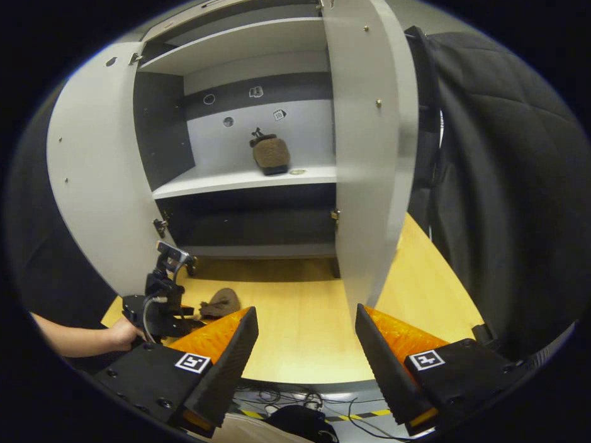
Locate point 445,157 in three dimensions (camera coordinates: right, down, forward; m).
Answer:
(0.770, -0.391, 0.774)

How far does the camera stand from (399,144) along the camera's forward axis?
115 millimetres

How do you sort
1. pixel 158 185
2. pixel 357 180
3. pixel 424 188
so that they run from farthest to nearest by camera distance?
pixel 424 188 → pixel 158 185 → pixel 357 180

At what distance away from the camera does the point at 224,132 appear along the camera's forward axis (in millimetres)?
585

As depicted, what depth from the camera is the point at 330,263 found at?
60.6 centimetres

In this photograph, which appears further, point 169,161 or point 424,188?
point 424,188

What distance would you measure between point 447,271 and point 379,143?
1.990 feet

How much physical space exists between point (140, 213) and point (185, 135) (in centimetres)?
36.2

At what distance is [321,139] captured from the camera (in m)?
0.590

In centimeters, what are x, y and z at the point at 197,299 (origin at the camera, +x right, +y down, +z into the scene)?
(-29.3, 25.7, 50.5)

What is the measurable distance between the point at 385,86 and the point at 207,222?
0.702m

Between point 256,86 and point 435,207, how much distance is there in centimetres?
103.7

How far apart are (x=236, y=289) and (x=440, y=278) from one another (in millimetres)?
629

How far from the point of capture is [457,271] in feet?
2.351

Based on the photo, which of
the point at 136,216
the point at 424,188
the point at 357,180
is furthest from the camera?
the point at 424,188

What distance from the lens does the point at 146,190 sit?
0.403m

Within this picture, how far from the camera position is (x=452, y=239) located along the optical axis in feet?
2.529

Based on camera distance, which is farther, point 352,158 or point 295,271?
point 295,271

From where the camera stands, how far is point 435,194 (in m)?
0.885

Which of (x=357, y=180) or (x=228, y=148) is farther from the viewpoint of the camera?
(x=228, y=148)

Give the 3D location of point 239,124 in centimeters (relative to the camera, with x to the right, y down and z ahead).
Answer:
(-18.6, -36.1, 56.9)

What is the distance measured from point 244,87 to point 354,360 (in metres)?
0.884

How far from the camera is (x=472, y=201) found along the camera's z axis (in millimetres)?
633
